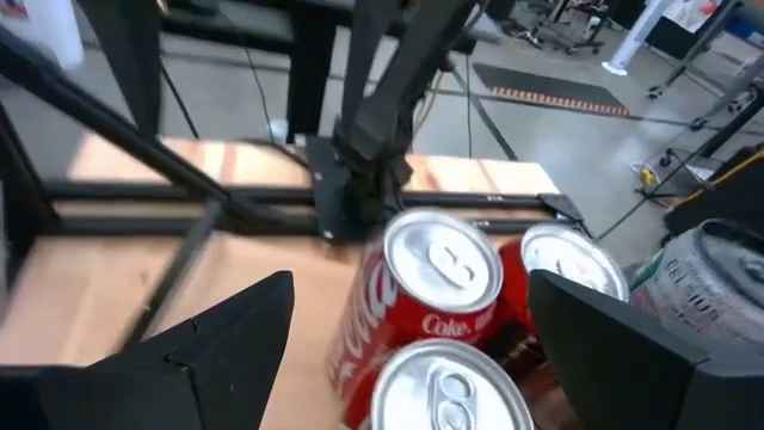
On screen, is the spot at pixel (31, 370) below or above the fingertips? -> below
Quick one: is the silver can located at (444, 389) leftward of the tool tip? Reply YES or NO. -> NO
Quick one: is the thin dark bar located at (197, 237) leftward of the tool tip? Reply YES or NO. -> YES
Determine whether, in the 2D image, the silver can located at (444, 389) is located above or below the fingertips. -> below
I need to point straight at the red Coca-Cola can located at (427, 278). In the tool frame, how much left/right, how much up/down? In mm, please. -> right by 9 mm, then down by 24 mm
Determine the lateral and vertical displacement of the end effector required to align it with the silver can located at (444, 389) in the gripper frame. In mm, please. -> right by 11 mm, then down by 45 mm
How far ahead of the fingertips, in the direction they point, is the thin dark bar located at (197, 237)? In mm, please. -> 131 mm
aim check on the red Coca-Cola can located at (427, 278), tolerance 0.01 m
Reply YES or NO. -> NO
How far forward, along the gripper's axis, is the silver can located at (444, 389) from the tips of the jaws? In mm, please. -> 6 mm
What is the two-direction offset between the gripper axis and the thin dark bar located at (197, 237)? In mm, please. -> left by 128 mm, then down by 44 mm
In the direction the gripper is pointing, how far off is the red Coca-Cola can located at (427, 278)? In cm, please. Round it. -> 4 cm
